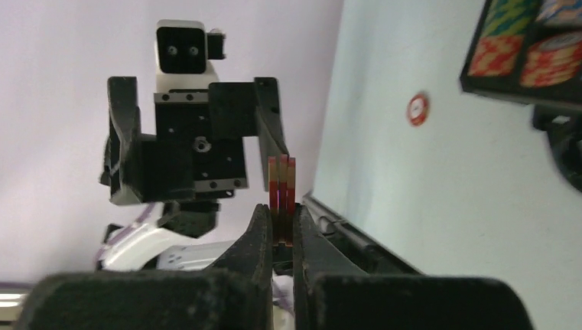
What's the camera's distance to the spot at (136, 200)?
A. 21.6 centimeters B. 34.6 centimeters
A
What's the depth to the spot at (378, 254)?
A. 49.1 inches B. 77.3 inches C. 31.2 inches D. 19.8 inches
D
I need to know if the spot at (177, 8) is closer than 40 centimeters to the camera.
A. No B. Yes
A
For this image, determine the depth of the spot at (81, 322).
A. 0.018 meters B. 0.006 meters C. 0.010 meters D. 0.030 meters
D
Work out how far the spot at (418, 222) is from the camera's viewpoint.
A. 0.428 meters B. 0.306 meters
A
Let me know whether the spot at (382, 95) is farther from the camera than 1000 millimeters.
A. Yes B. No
B
